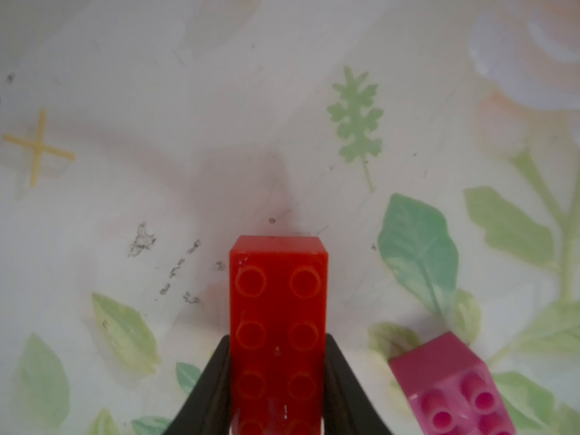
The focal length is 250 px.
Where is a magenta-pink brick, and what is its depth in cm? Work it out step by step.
Pixel: (443, 376)
Endpoints: (415, 416), (492, 379)
Size in pixels = √((492 - 415)² + (416 - 379)²) = 85 px
True size ≈ 3.1 cm
Distance = focal length × true size / size in pixels = 250 × 3.1 / 85 = 9.1 cm
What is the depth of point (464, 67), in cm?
9.9
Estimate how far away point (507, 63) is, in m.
0.10
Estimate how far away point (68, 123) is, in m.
0.11
